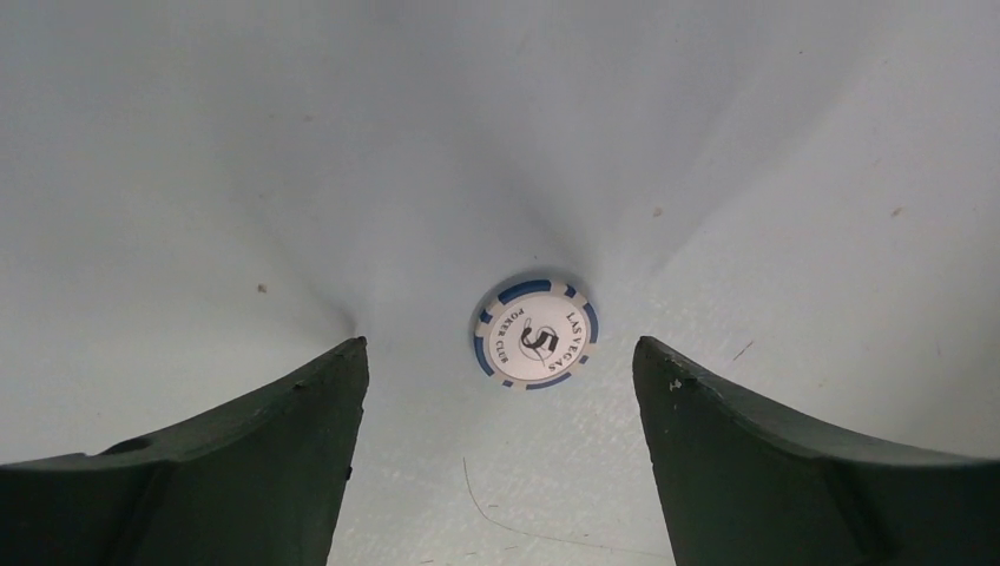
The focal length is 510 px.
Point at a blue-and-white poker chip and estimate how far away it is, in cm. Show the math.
Position in the image: (535, 327)
Edges: (475, 354), (596, 314)
Size in the image = √((596 − 475)² + (354 − 314)²) = 127 px
Real size ≈ 4.0 cm
Distance = focal length × real size ÷ size in the image = 510 × 4.0 ÷ 127 = 16.1 cm
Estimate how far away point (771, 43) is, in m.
0.134
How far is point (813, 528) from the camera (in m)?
0.063
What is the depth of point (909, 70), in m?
0.144
